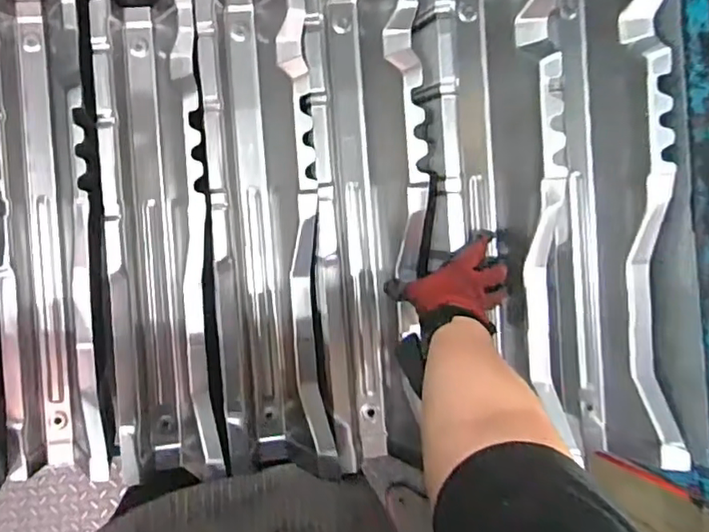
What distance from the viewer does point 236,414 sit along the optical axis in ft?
2.403

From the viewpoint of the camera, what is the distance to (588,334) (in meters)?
0.820

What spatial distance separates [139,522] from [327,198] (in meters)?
0.412

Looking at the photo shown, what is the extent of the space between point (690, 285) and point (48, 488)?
1.222 m

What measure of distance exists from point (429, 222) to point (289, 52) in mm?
271

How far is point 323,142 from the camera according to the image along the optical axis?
2.293 feet

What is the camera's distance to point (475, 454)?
396mm

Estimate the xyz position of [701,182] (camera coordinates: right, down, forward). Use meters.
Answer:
(0.365, -0.097, 0.711)

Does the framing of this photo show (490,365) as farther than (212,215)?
No

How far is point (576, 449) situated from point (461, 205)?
12.30 inches

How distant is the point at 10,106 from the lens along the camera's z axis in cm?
64.4

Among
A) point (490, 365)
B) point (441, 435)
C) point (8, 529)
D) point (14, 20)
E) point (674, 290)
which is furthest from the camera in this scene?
point (8, 529)

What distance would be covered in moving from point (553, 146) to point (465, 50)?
0.527 feet

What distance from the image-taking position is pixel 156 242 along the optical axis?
0.721 metres

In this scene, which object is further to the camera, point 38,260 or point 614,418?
point 614,418

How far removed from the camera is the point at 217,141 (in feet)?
2.223

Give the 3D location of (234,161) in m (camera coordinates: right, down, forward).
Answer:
(-0.154, -0.134, 0.710)

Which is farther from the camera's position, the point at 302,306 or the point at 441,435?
the point at 302,306

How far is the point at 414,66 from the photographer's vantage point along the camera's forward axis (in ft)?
2.238

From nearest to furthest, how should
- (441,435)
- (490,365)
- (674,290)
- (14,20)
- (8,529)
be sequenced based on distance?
(441,435) < (490,365) < (14,20) < (674,290) < (8,529)

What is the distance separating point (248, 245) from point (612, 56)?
50.1cm

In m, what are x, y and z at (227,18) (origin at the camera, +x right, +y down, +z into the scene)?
(-0.161, -0.315, 0.685)

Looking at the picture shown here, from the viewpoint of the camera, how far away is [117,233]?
67.7 cm
